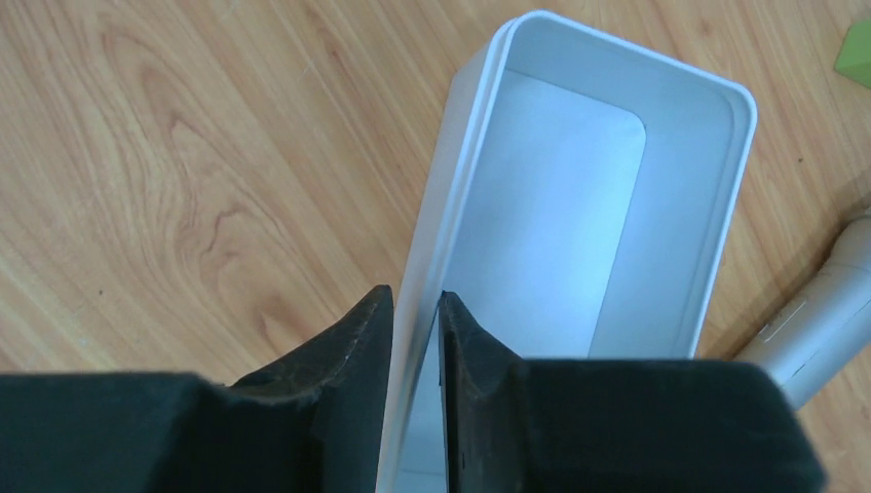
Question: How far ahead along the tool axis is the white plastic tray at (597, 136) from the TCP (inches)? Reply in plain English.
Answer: Approximately 3.4 inches.

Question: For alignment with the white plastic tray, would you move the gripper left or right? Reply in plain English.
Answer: My answer: right.

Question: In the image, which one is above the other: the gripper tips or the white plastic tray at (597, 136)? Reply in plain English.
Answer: The white plastic tray at (597, 136) appears above the gripper tips in the image.

